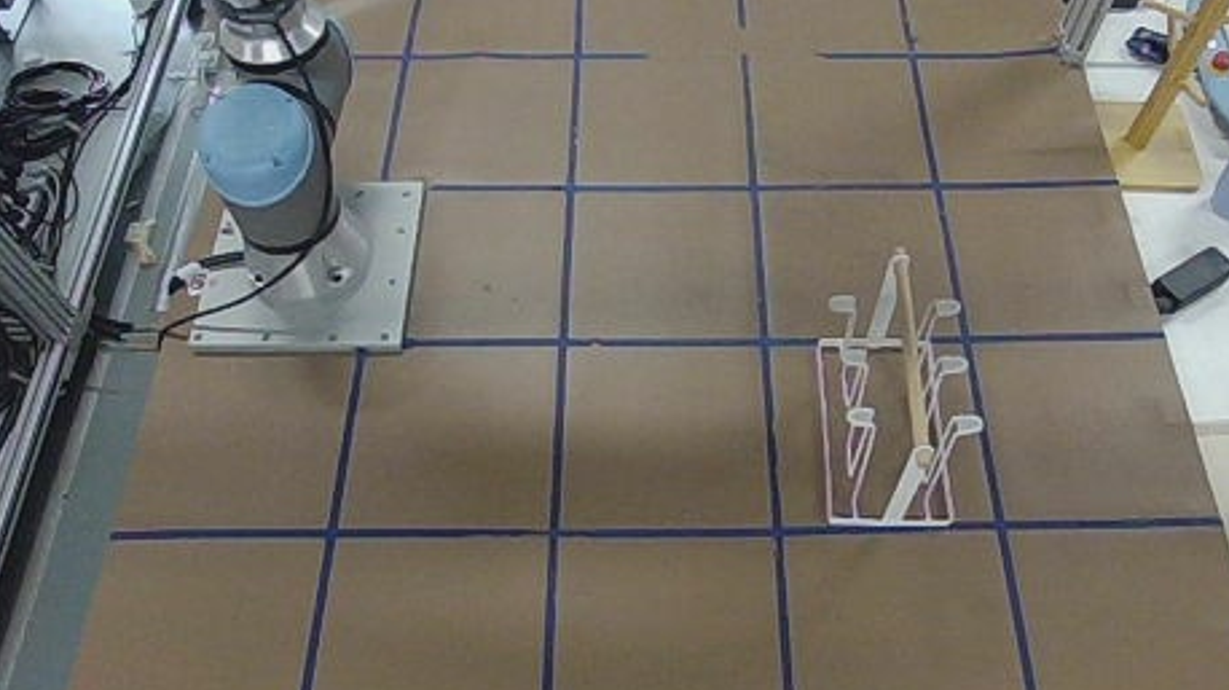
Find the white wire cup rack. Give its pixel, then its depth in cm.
(892, 452), 110.5 cm
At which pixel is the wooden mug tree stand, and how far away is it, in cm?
(1163, 149), 140.9 cm
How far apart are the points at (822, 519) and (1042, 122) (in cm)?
67.8
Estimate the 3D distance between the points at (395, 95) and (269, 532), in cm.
65.7
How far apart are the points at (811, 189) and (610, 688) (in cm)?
69.0
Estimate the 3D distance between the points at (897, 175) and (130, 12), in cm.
208.6
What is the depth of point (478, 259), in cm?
124.4
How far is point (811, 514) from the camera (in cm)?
107.1
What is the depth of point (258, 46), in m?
1.060
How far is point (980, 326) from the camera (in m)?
1.187
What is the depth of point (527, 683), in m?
0.984
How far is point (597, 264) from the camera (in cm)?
123.8
